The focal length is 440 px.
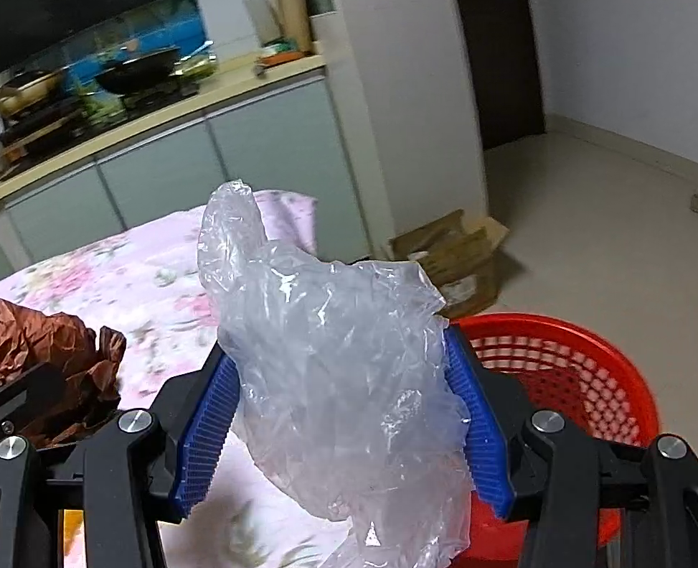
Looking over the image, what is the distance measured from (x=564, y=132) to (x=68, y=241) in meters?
2.431

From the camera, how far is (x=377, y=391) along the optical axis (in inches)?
3.83

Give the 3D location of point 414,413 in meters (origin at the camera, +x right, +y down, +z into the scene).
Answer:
(0.015, 0.029, 0.096)

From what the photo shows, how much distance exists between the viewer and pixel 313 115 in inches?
49.90

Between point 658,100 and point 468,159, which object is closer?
point 468,159

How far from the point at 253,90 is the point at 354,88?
12.60 inches

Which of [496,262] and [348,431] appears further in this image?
[496,262]

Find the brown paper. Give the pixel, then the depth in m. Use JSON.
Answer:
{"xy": [19, 353], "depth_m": 0.141}

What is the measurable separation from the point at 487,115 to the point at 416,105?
4.142 feet

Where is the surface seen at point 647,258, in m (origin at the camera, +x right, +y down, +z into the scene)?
(1.007, -0.056, 1.246)

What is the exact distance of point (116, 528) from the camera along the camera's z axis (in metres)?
0.051

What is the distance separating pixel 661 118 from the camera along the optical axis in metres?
1.527

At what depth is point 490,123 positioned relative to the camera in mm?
2164

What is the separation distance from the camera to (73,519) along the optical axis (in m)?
0.232

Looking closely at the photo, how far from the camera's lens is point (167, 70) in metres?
1.282

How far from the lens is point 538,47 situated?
201.3 cm

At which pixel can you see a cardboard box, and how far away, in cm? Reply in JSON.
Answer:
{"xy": [454, 252], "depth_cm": 117.7}

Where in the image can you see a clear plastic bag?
(346, 382)

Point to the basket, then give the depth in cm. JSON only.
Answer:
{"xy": [582, 390], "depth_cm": 30.8}

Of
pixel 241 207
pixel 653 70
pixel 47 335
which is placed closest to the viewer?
pixel 241 207

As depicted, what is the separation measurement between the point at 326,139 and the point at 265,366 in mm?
1304
